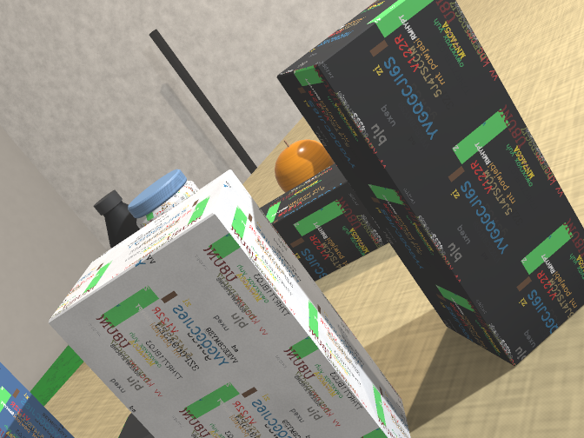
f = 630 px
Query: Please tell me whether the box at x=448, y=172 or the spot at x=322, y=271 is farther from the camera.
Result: The spot at x=322, y=271
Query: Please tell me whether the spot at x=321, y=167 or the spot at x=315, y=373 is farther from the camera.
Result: The spot at x=321, y=167
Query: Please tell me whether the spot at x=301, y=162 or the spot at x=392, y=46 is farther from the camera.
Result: The spot at x=301, y=162
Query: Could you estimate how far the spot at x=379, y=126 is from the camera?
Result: 0.290 m
